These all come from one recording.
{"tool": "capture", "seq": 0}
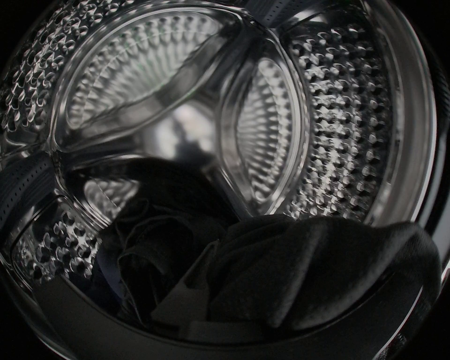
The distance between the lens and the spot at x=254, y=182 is 23.5 cm.
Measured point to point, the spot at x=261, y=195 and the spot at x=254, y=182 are 3.1 cm apart.
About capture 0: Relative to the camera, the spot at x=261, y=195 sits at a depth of 24.3 cm.
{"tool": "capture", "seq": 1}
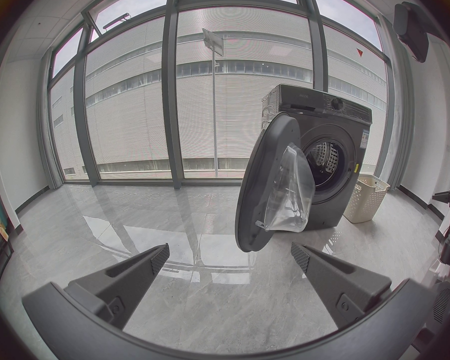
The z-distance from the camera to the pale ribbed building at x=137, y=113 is 116.8 cm.
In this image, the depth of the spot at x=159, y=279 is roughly 50.6 cm.
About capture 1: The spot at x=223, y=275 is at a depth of 55.0 cm.
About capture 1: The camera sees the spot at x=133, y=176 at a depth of 151.8 cm.
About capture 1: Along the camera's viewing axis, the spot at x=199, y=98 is 112.8 cm out.
